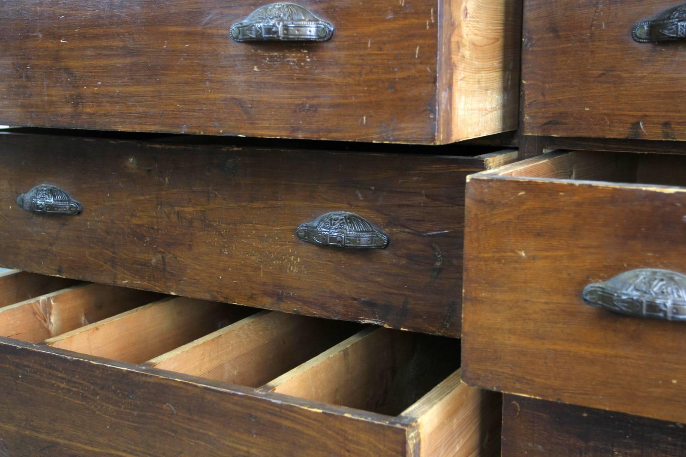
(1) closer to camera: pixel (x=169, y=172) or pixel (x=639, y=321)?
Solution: pixel (x=639, y=321)
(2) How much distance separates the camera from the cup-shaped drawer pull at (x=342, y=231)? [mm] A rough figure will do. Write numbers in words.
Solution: one thousand one hundred twenty-seven millimetres
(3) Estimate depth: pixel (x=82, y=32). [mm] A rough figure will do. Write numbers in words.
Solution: one thousand one hundred sixty-two millimetres
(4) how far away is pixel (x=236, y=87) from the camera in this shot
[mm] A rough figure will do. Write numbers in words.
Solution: one thousand eighty-four millimetres
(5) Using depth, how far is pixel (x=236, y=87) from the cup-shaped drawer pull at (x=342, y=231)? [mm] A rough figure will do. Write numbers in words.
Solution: one hundred eighty-three millimetres
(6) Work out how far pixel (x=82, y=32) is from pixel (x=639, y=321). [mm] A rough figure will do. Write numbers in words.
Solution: six hundred forty-six millimetres
